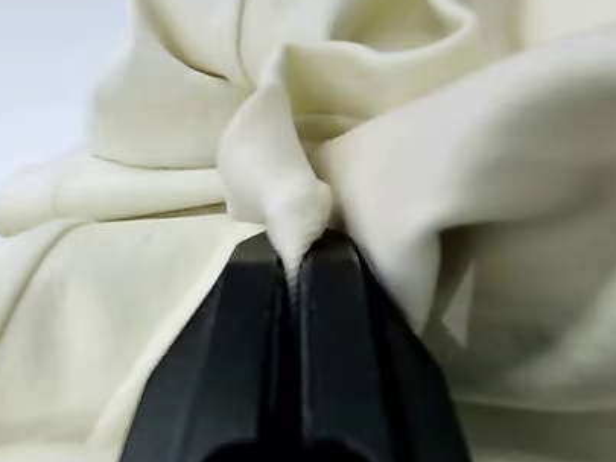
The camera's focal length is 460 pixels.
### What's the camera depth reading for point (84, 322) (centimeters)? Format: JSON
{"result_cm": 10.5}

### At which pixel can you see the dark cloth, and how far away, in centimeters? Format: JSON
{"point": null, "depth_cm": null}

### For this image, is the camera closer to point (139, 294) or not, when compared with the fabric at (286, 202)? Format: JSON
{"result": false}

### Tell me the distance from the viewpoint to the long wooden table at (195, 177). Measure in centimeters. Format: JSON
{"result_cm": null}

